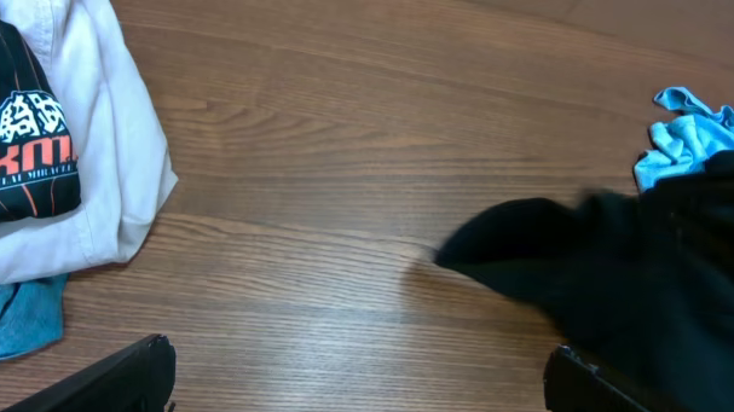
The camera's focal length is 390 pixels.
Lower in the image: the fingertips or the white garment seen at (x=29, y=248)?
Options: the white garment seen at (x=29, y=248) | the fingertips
the fingertips

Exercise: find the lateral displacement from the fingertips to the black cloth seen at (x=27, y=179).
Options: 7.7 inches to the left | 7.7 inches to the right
7.7 inches to the left

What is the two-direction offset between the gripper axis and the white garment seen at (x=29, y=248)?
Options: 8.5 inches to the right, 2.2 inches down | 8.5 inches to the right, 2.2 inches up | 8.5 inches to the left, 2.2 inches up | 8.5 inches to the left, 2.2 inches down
8.5 inches to the left, 2.2 inches down

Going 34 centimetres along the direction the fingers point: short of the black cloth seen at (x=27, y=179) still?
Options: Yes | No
No

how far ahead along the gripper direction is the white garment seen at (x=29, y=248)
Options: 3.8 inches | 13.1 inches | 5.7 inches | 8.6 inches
5.7 inches

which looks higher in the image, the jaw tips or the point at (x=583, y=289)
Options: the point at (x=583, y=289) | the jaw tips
the point at (x=583, y=289)

